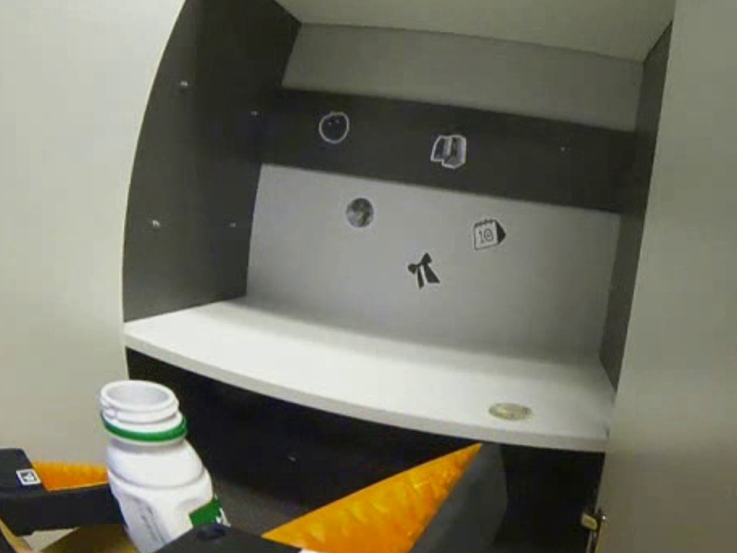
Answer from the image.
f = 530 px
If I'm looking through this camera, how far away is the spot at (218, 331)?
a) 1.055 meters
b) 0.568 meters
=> b) 0.568 meters
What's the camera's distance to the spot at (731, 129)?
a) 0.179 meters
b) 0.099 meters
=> a) 0.179 meters
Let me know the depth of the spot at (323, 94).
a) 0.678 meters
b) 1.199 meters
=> a) 0.678 meters
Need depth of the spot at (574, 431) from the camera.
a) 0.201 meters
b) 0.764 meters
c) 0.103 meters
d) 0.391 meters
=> d) 0.391 meters
